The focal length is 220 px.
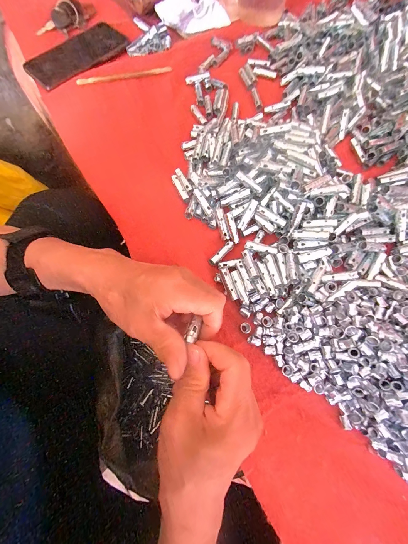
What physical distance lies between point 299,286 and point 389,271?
0.123m

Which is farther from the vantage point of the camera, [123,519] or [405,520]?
[123,519]

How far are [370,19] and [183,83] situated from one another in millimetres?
322

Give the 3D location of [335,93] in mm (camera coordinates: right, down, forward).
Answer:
(206, -278, 350)

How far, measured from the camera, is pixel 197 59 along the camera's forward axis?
0.378m

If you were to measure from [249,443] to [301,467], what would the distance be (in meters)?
0.129

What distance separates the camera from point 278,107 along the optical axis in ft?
1.148

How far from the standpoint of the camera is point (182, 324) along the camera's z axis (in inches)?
8.14

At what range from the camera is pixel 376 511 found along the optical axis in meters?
0.211

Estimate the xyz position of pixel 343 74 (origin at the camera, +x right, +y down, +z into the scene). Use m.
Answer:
(0.218, -0.309, 0.351)

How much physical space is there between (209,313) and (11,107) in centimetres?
77.5

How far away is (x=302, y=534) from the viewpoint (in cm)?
21.1

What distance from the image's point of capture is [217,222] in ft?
0.955

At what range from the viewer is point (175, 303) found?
18.2cm

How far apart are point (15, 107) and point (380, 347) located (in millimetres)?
896

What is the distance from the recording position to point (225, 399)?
0.518 ft

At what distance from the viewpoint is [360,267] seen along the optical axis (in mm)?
278

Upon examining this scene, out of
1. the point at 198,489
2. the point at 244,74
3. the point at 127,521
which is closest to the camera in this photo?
the point at 198,489

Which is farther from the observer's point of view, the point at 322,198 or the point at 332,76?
the point at 332,76

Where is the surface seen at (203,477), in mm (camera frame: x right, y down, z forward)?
(-1, 134, 147)

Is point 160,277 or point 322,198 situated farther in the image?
point 322,198

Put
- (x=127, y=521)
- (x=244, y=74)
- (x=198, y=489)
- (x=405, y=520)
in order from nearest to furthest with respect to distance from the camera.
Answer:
1. (x=198, y=489)
2. (x=405, y=520)
3. (x=127, y=521)
4. (x=244, y=74)

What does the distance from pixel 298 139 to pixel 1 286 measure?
406 millimetres
